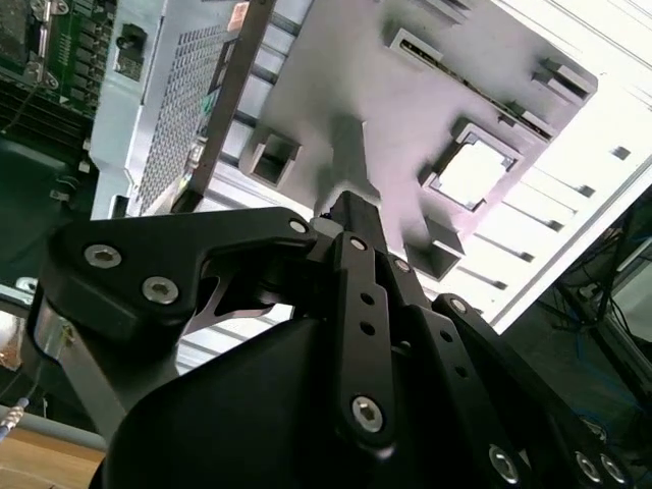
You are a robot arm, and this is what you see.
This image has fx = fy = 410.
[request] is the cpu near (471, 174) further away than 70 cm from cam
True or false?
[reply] False
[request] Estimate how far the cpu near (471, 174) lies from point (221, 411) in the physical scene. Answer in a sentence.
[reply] Measured point to point, point (221, 411) and the cpu near (471, 174) are 31.3 cm apart.
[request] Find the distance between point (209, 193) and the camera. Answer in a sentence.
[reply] From the lens, point (209, 193) is about 37.3 cm away.
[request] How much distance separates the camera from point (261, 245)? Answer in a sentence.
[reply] The distance from the camera to point (261, 245) is 10.1 cm.
